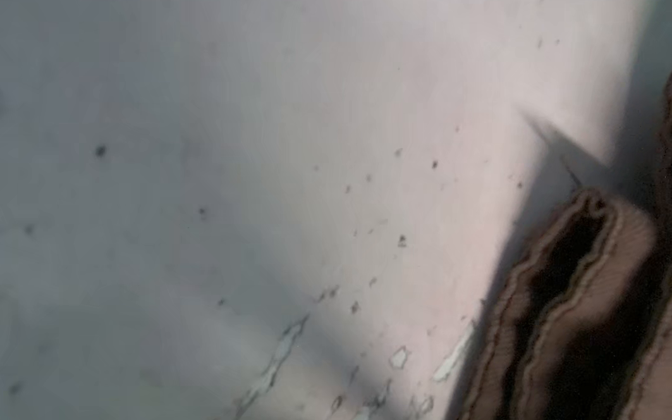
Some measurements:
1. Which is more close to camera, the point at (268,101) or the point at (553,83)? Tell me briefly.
Looks like the point at (268,101).
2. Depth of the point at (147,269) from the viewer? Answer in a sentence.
The depth is 7.1 cm.
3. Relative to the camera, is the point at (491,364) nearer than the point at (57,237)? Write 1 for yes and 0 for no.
0
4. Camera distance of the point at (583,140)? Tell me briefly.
Depth: 10.7 cm.
